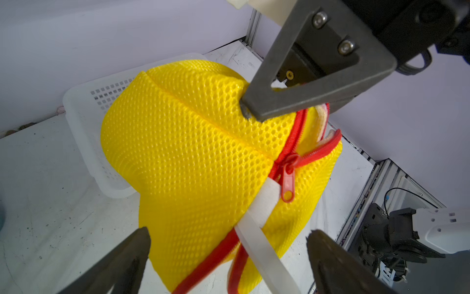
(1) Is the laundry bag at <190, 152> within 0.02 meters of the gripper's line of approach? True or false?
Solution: False
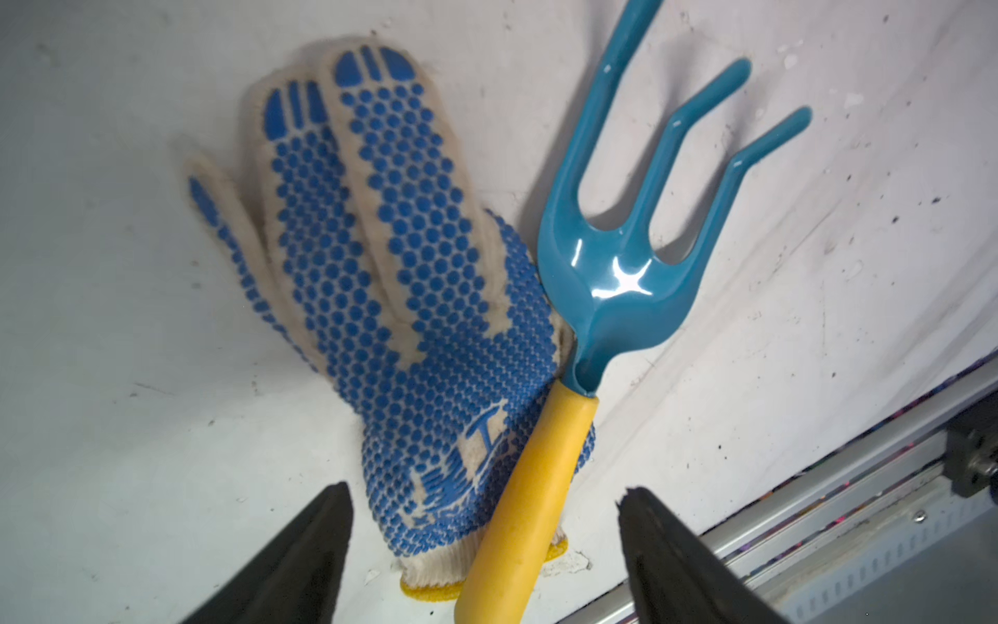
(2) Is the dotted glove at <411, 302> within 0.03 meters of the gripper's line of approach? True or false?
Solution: False
